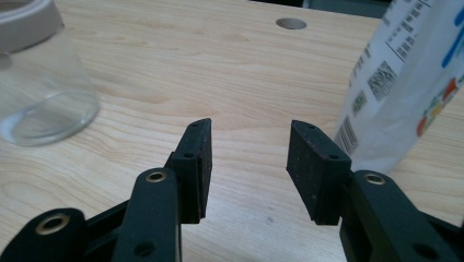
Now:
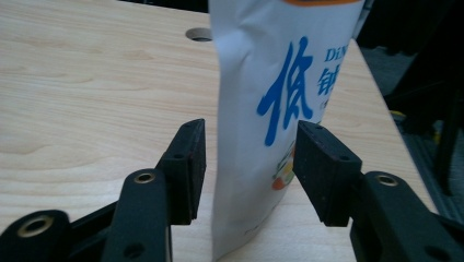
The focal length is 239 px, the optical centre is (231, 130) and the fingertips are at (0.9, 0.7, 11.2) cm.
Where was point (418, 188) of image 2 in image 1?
out of view
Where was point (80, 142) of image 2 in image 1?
[197, 99]
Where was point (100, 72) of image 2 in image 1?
[205, 48]
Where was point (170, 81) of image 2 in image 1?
[267, 59]
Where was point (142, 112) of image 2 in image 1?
[247, 81]
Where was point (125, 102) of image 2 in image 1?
[230, 72]
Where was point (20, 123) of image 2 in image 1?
[148, 81]
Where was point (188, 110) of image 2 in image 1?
[288, 83]
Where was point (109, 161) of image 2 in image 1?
[224, 115]
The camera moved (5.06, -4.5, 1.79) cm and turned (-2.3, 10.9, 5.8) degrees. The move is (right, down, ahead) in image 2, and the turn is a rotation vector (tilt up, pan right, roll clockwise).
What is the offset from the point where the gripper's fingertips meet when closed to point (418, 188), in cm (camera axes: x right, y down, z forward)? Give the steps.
In image 1: out of view, so can't triangulate
Depth by eye ≈ 20.1 cm
Right of the camera ≈ 15.9 cm
Down from the camera ≈ 4.9 cm
Offset = (right, down, depth) - fingertips = (15.9, 4.9, 20.1) - (0.9, 0.7, 11.2) = (15.0, 4.2, 8.9) cm
Would the fingertips close on that exact spot? no
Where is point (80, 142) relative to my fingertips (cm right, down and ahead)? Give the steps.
In image 1: (197, 99)
Lens distortion: small
Corrected for the turn = (197, 99) rotated by (2.3, -10.9, -5.8) degrees = (145, 94)
Parallax in x = 145 - 80 = 65 px
Pixels from centre = 145 - 231 = -86 px
Depth = (focal length · move right - pixels from centre · move ahead) / parallax = (239 · 5.06 - (-86) · 1.79) / 65 = (1209.34 - (-153.94)) / 65 = 1363.28 / 65 = 21.0 cm
Right of the camera ≈ -13.5 cm
Down from the camera ≈ 1.0 cm
Offset = (right, down, depth) - fingertips = (-13.5, 1.0, 21.0) - (0.9, 0.7, 11.2) = (-14.4, 0.3, 9.8) cm
Would the fingertips close on that exact spot? no
